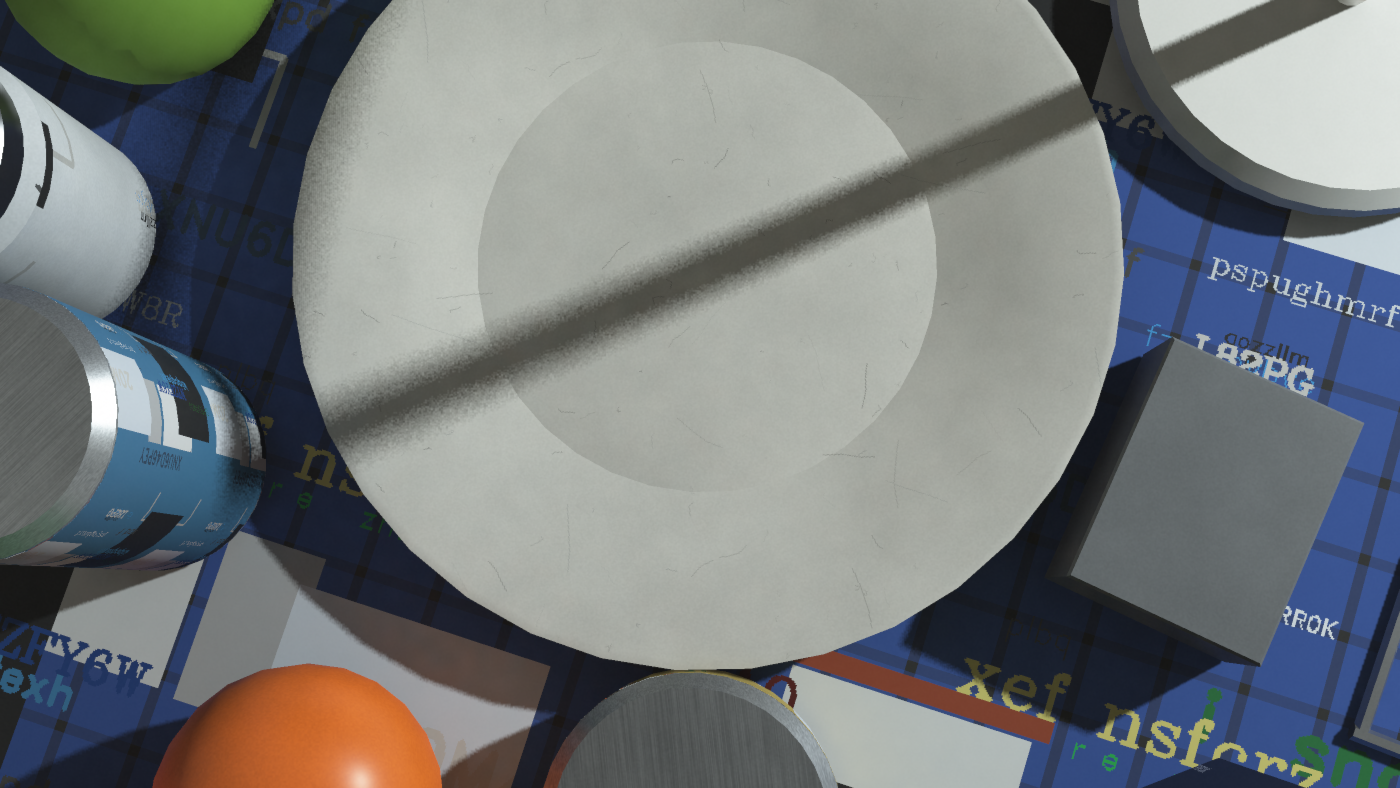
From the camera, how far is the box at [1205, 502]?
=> The depth is 433 mm.
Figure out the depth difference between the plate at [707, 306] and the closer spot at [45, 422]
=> 119 mm more distance.
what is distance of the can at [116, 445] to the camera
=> Roughly 360 mm.
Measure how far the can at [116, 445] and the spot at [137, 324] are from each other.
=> 133 mm or so.
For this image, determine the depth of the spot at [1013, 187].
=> Close to 468 mm.
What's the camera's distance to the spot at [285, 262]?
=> The spot at [285, 262] sits about 484 mm away.
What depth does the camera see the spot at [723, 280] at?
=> Maybe 475 mm.
